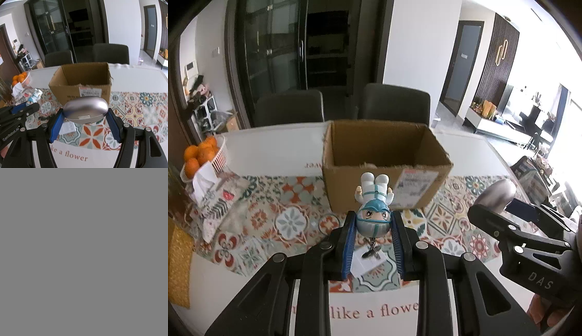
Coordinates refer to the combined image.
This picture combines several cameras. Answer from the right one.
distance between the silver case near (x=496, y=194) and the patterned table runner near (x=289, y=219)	38.9 centimetres.
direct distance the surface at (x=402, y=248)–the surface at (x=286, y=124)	75.4 centimetres.
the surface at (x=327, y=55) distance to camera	236.2 centimetres.
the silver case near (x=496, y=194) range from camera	11.2 centimetres.
